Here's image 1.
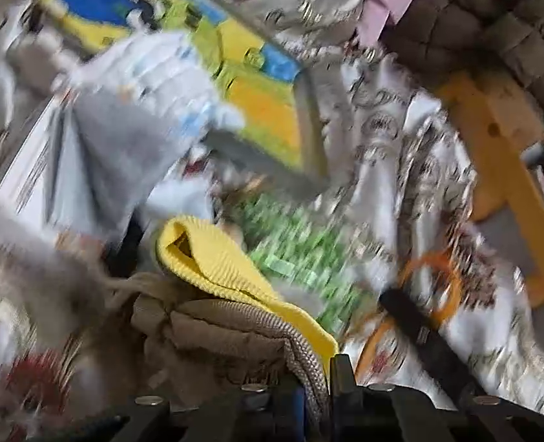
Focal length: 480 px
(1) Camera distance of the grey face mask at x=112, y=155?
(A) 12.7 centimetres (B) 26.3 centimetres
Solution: B
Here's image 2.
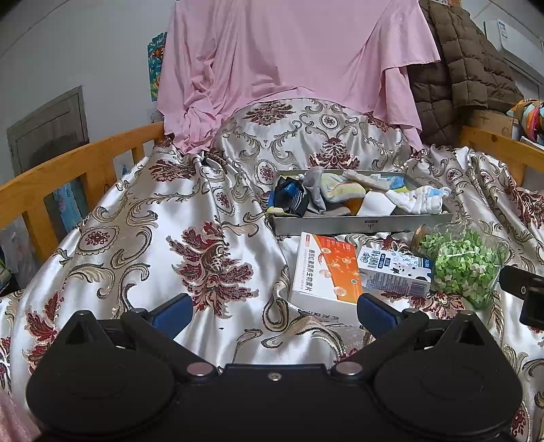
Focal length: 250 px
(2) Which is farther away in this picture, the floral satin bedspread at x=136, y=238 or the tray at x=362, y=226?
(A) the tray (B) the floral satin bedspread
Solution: A
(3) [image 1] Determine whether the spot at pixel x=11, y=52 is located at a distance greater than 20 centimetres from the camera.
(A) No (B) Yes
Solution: B
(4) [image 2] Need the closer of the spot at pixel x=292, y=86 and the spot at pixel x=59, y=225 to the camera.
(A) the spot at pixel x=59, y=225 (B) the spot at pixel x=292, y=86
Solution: B
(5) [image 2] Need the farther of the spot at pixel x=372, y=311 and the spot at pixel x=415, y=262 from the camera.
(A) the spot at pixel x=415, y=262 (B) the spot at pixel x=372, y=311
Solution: A
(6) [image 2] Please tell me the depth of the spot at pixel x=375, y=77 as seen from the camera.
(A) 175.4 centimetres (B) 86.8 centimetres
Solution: B
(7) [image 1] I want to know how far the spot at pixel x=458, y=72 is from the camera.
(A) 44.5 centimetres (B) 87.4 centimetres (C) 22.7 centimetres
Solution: B
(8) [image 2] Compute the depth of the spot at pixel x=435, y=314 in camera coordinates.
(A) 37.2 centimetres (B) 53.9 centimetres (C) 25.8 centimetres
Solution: C
